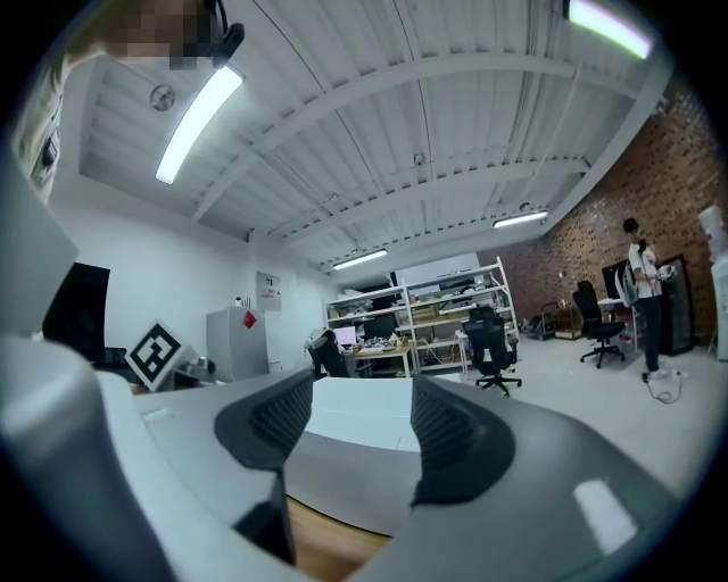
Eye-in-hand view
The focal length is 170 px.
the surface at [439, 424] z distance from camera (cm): 6
